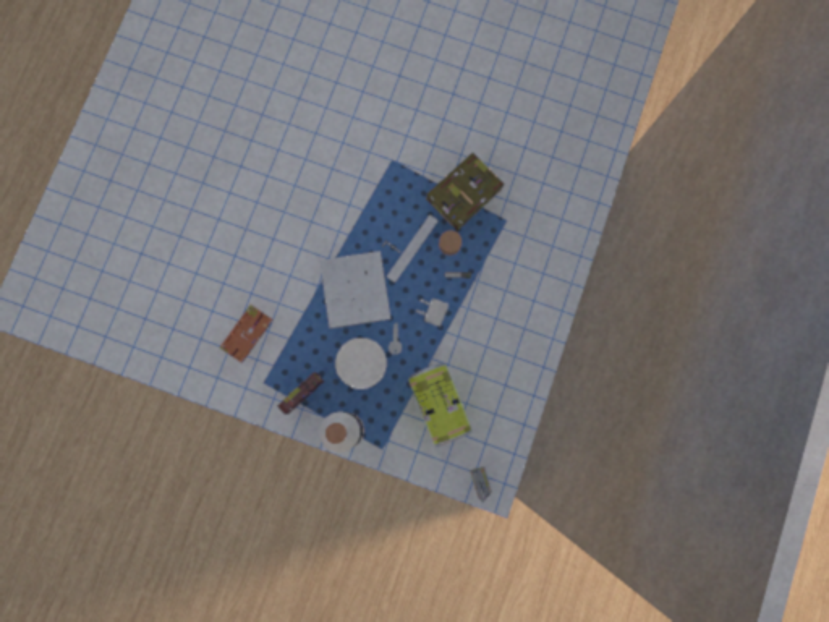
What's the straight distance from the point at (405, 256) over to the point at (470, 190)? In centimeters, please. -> 16
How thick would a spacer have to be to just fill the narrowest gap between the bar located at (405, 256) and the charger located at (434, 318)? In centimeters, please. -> 5
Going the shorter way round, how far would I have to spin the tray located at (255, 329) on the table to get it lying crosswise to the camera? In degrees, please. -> 56
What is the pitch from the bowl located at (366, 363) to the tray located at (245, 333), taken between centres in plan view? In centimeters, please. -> 20
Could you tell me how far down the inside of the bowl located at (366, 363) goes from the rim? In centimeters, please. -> 2
